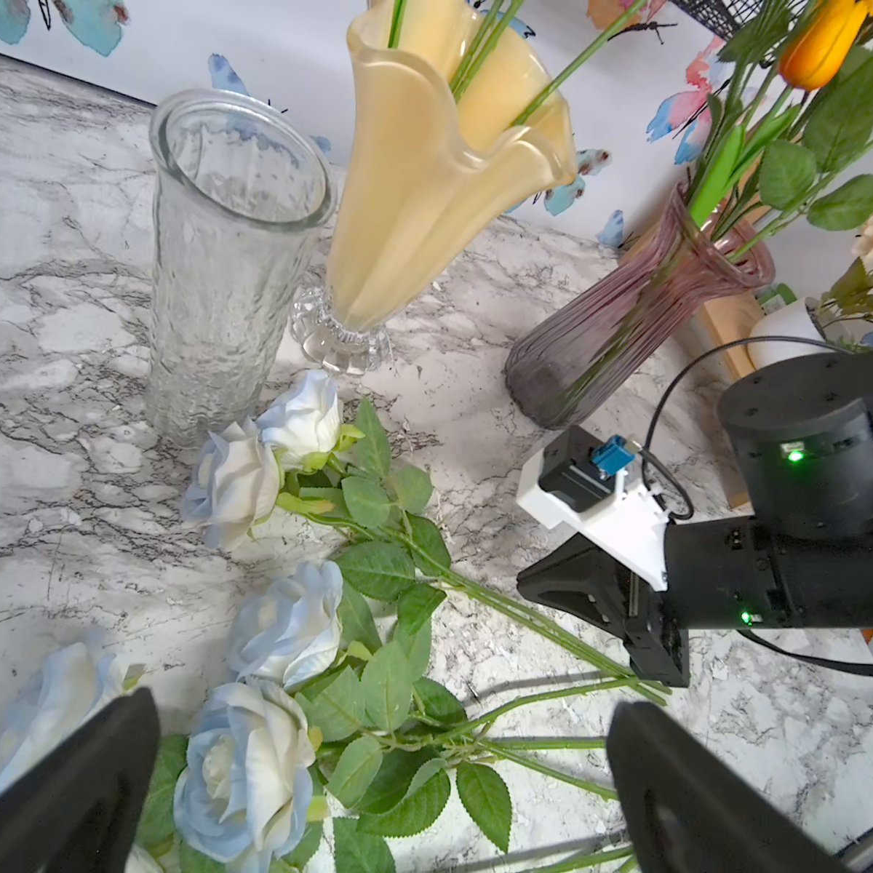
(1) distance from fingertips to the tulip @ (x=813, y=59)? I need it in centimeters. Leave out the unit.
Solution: 44.8
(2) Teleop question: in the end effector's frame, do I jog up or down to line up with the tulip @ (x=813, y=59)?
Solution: up
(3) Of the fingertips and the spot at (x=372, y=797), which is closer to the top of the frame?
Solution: the fingertips
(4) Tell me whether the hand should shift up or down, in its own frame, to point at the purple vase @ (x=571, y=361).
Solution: down
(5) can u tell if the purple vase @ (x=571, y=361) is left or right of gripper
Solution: right
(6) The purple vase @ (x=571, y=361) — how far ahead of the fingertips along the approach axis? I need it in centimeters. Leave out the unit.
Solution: 35.0
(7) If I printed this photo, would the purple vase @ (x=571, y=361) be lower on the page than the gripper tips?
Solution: no
